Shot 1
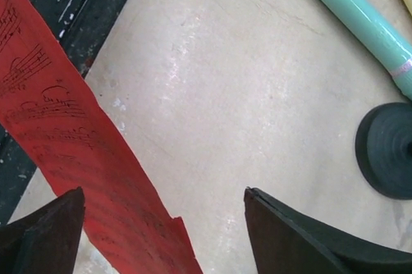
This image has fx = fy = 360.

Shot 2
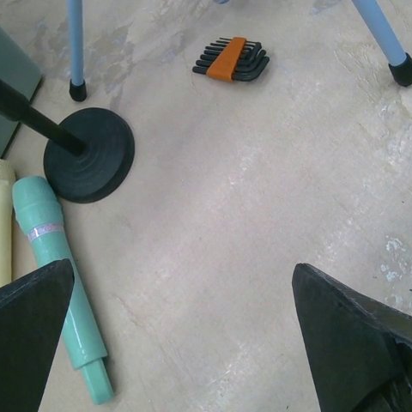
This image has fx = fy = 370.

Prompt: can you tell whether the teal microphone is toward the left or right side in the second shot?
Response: left

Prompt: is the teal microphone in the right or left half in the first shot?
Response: right

